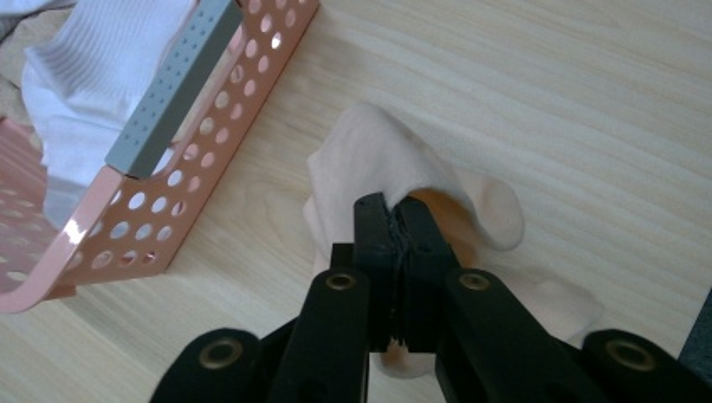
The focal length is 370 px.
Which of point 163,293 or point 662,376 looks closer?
point 662,376

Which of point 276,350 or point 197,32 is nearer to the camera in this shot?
point 276,350

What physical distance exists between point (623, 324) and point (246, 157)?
0.213m

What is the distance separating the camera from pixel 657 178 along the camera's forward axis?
0.177m

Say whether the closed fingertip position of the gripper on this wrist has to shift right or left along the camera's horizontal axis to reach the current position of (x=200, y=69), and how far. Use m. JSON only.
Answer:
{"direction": "left", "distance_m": 0.068}

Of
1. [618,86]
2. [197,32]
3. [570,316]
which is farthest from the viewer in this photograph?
[618,86]

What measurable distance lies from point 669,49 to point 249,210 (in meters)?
0.238

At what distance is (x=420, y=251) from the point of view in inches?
3.07

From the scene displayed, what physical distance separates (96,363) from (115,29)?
20.2 cm

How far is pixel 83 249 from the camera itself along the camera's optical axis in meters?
0.147

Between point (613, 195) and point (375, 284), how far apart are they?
16.0cm

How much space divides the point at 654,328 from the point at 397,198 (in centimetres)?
14.8

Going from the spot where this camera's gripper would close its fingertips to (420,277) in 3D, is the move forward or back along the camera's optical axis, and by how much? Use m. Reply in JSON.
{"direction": "back", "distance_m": 0.035}

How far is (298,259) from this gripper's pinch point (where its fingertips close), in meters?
0.100

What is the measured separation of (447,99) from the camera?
20.1 cm

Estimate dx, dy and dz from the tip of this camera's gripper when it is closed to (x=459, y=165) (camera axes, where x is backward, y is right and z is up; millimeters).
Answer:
(-82, 46, 26)

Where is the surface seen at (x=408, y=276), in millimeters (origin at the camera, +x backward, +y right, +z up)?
(-78, 11, -16)

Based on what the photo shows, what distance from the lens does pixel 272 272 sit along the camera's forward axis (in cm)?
20.2

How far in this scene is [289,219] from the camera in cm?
20.5

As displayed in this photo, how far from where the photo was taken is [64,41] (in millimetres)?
215

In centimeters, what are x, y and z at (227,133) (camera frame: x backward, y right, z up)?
(-19.9, -7.0, 3.7)

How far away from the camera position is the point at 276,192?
209 millimetres

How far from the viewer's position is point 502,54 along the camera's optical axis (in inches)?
7.87

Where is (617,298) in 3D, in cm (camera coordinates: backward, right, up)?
(-17.2, 12.4, -4.6)

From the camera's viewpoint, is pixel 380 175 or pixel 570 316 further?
pixel 570 316

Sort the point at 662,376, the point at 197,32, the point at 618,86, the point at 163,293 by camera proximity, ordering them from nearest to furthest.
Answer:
the point at 662,376 → the point at 197,32 → the point at 618,86 → the point at 163,293

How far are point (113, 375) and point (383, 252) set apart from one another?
0.701ft
